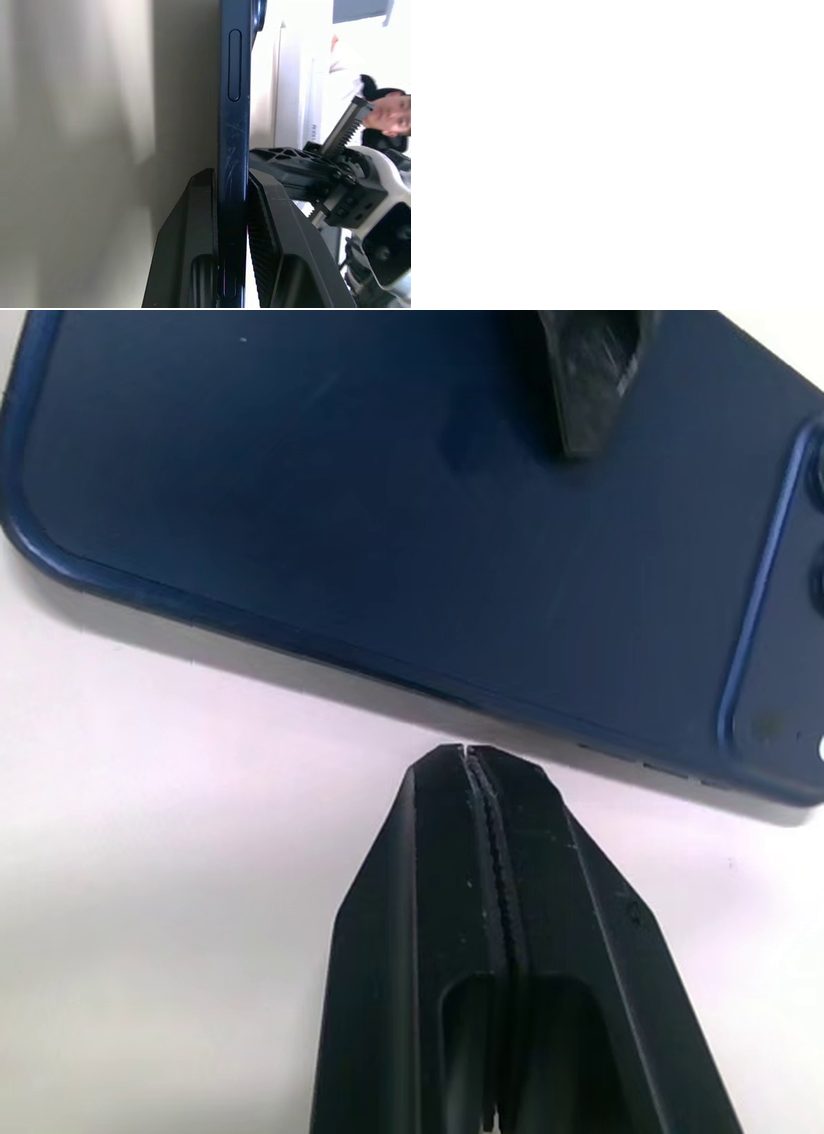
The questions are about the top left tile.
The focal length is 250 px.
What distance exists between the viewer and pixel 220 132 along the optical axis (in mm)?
73

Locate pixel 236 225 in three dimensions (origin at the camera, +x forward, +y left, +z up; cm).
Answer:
(7.4, -0.9, -2.1)

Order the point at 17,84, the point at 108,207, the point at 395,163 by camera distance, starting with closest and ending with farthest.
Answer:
the point at 17,84 → the point at 108,207 → the point at 395,163

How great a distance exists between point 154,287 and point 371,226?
16.4cm

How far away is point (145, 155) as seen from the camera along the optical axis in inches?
3.68

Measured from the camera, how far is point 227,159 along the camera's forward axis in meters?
0.07

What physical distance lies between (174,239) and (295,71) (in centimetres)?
22.5

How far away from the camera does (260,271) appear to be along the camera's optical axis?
0.07 metres

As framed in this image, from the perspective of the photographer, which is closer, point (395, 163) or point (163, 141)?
point (163, 141)

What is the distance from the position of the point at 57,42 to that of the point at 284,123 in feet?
0.70

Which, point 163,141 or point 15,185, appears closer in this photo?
point 15,185

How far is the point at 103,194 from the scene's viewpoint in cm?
8.1

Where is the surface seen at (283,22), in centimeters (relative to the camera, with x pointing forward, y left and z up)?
(22.8, -7.0, 12.1)

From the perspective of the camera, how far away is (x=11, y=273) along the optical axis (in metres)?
0.06

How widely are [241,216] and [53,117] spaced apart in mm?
59

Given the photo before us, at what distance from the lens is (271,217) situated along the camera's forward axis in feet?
0.22

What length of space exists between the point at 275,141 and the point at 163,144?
16.5 cm

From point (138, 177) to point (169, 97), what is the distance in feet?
0.12

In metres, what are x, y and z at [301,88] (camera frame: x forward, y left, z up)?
(0.248, -0.094, 0.066)

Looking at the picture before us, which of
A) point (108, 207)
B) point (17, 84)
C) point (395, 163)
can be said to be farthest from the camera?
point (395, 163)

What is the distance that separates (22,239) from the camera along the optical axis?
64mm

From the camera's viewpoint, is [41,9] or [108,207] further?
[108,207]

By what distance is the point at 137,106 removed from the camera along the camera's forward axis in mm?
89
